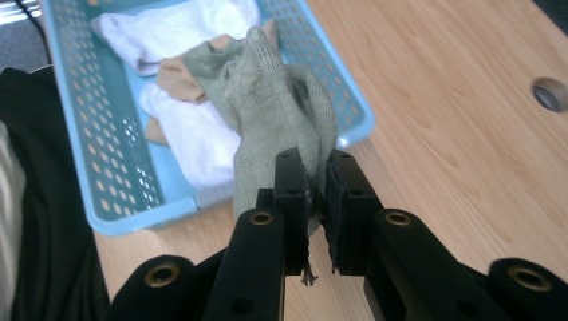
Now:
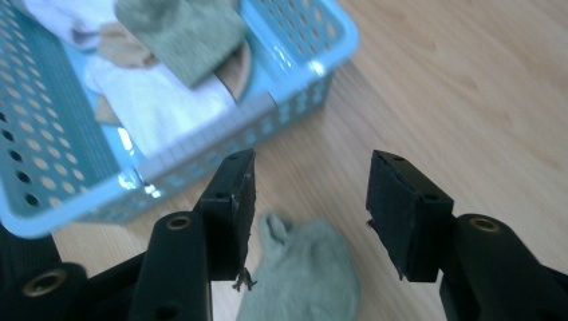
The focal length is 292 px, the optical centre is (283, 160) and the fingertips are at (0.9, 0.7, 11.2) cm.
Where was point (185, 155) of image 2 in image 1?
[233, 193]
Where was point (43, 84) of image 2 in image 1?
[107, 101]
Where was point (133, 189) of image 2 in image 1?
[190, 211]
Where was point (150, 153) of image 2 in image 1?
[191, 177]
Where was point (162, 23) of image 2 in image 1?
[219, 74]
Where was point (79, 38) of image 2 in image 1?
[142, 65]
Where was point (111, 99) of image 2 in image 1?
[164, 125]
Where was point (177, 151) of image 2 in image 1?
[228, 189]
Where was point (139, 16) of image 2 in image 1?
[203, 66]
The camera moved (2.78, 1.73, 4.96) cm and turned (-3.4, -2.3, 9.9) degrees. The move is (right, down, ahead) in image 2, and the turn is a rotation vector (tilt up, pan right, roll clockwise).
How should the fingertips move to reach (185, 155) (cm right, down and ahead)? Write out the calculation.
In image 1: (233, 193)
Lens distortion: small
Without the rotation = (233, 193) rotated by (3.4, 2.3, -9.9) degrees = (250, 182)
Parallax in x = 250 - 185 = 65 px
Pixels from centre = 250 - 283 = -33 px
Depth = (focal length × move right - pixels from centre × move ahead) / parallax = (292 × 2.78 - (-33) × 4.96) / 65 = (811.76 - (-163.68)) / 65 = 975.44 / 65 = 15.0 cm
Right of the camera = (x - centre x) × depth / focal length = (185 - 283) × 15.0 / 292 = -5.0 cm
Down from the camera = (y - centre y) × depth / focal length = (155 - 160) × 15.0 / 292 = -0.3 cm
Offset = (right, down, depth) - fingertips = (-5.0, -0.3, 15.0) - (0.9, 0.7, 11.2) = (-5.9, -1.0, 3.8) cm
Between the fingers? no
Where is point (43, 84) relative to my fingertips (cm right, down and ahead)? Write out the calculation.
In image 1: (107, 101)
Lens distortion: small
Without the rotation = (107, 101) rotated by (3.4, 2.3, -9.9) degrees = (112, 114)
Parallax in x = 112 - 43 = 69 px
Pixels from centre = 112 - 283 = -171 px
Depth = (focal length × move right - pixels from centre × move ahead) / parallax = (292 × 2.78 - (-171) × 4.96) / 69 = (811.76 - (-848.16)) / 69 = 1659.92 / 69 = 24.1 cm
Right of the camera ≈ -20.0 cm
Down from the camera ≈ -6.3 cm
Offset = (right, down, depth) - fingertips = (-20.0, -6.3, 24.1) - (0.9, 0.7, 11.2) = (-20.9, -7.0, 12.9) cm
Between the fingers? no
